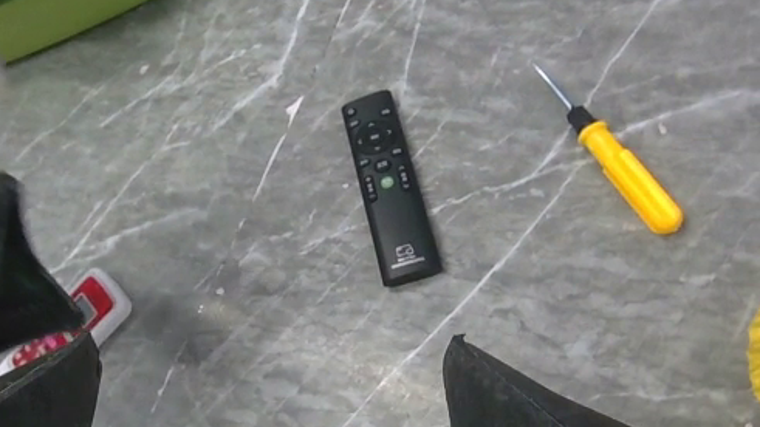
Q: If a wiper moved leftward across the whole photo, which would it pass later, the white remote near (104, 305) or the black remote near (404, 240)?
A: the white remote
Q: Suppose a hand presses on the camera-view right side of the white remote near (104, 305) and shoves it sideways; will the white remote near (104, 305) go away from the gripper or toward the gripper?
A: away from the gripper
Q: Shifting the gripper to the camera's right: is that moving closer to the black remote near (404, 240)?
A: yes
